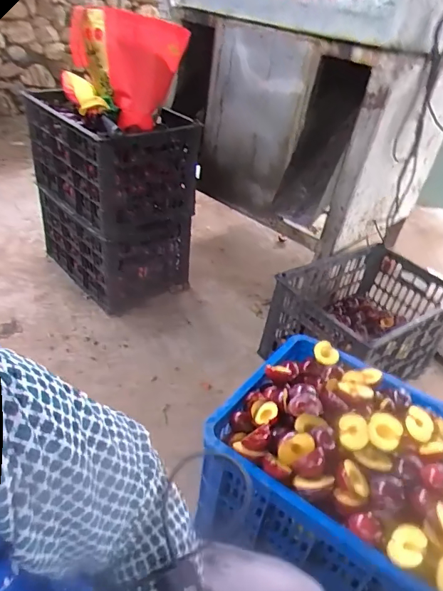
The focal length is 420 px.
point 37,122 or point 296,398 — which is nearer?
point 296,398

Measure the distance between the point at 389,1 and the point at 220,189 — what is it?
0.735 meters

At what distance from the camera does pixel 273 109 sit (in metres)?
1.257

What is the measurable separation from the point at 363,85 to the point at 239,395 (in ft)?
2.880

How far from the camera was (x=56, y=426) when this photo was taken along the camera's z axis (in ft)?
0.837

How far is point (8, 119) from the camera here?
7.240 feet

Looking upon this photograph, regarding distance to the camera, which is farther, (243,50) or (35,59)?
(35,59)

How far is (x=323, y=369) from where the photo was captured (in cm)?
85.1

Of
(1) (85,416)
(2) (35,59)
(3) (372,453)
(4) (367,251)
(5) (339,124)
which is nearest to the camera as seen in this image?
(1) (85,416)

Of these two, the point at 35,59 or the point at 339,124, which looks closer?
the point at 339,124

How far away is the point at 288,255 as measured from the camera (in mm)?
1845

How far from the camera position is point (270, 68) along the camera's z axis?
124.3 cm

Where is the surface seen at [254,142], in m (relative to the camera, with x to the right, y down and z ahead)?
(0.105, -0.485, 1.336)

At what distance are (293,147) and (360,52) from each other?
0.966ft

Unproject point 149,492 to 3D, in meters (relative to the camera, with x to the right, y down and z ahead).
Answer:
(-0.062, 0.169, 0.361)

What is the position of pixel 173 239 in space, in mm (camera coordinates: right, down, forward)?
(-155, -180, 1354)

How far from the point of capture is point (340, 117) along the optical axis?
3.970 ft

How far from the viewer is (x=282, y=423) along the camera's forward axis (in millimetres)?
714

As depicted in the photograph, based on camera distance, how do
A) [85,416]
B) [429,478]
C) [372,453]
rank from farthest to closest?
[372,453] → [429,478] → [85,416]

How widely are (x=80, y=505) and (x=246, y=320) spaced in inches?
45.19

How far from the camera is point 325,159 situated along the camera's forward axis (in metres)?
1.320

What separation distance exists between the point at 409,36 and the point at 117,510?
1.213 meters

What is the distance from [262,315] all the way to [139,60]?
858 mm
